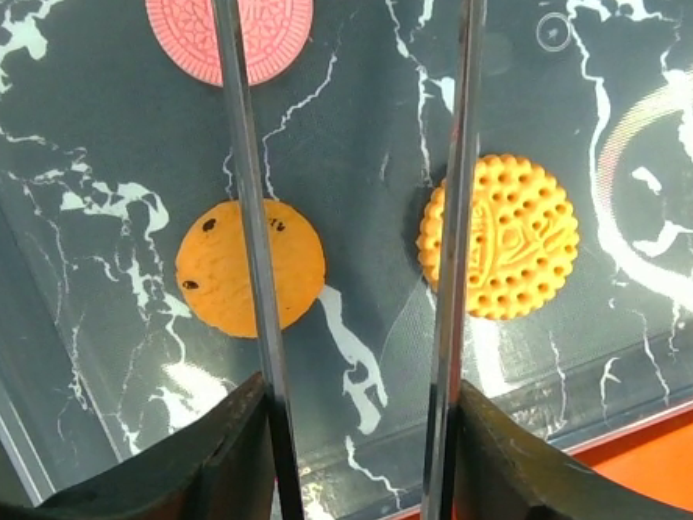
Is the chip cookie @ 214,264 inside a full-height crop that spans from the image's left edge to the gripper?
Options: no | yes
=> yes
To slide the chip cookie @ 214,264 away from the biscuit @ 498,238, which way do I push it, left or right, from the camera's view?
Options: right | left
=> left
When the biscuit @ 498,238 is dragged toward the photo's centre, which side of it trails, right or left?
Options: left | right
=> right
